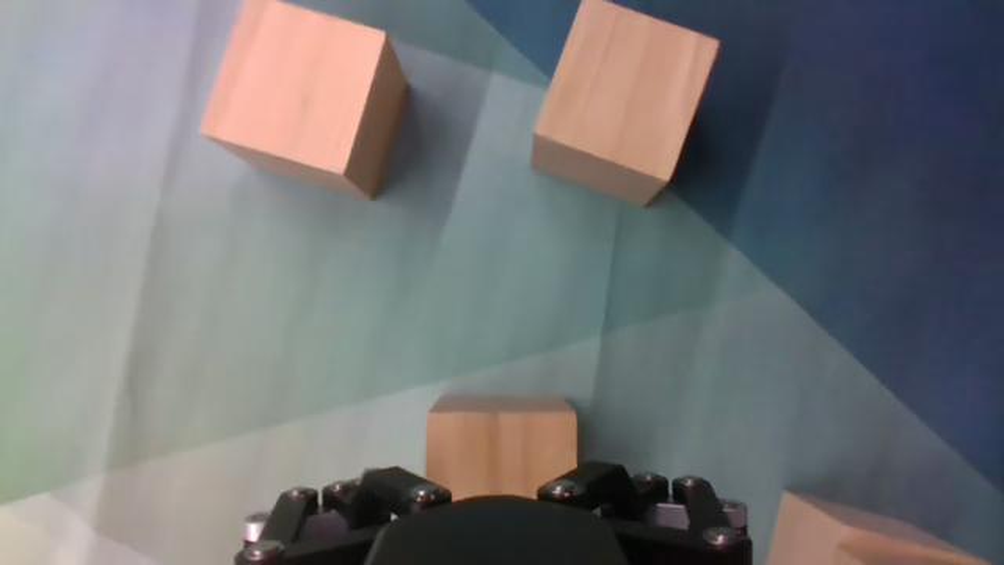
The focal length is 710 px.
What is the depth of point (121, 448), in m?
0.324
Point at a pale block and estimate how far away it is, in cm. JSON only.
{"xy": [499, 438], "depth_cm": 26.8}
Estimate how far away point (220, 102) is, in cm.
27.9
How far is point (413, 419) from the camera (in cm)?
32.6
